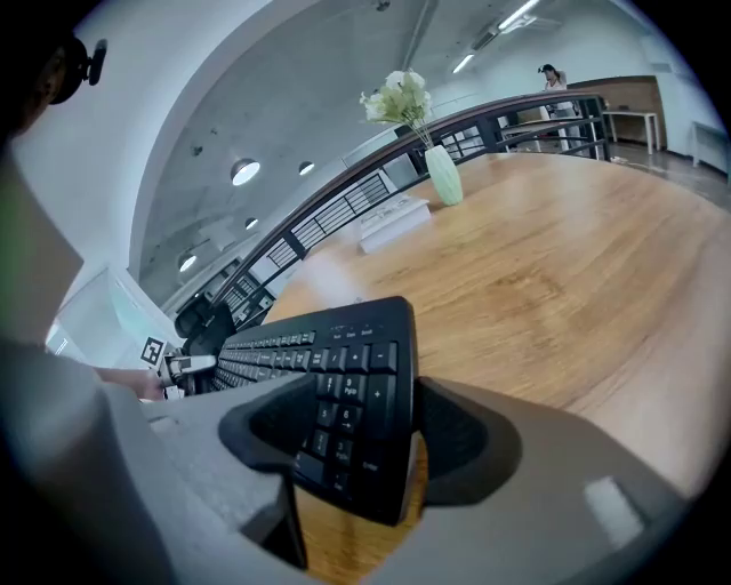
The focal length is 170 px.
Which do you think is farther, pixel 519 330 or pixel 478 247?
pixel 478 247

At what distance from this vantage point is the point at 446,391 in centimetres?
6.5

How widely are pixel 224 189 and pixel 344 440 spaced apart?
18.836 feet

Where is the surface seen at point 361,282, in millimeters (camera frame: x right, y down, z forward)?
(-8, -14, 300)

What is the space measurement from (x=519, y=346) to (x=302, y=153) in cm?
611.6

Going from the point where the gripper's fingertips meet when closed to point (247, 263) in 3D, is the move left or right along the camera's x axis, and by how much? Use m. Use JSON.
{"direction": "left", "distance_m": 0.866}

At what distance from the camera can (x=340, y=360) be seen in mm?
103

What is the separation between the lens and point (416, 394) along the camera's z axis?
0.265 feet

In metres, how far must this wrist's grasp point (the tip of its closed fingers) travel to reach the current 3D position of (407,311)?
0.052

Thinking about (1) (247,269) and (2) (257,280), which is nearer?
(1) (247,269)

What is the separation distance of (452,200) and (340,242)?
0.394 m

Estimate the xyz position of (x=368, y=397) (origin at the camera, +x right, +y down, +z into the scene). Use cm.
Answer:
(0.1, 5.8, 8.6)

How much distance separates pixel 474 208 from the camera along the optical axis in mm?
275

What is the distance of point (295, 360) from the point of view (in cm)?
11.6

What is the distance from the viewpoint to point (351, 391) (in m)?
0.092

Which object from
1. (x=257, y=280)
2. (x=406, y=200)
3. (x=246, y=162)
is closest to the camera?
(x=406, y=200)

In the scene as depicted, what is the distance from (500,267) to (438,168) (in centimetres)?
26.5

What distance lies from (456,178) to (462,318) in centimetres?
31.6

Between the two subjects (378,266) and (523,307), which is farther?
(378,266)

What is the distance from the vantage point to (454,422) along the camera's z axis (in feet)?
0.171

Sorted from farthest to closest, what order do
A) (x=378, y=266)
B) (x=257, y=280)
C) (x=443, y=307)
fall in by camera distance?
(x=257, y=280) > (x=378, y=266) > (x=443, y=307)

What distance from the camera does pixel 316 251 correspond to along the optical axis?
0.734m

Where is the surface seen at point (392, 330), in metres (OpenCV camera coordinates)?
(0.016, 0.024, 0.102)

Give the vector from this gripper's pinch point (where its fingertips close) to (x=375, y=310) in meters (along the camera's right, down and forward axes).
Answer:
(0.013, -0.040, 0.009)

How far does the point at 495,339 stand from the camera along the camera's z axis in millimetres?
115

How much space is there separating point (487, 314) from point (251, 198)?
6.559 metres

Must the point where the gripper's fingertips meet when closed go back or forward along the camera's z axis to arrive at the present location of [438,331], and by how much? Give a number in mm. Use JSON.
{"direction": "forward", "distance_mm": 45}
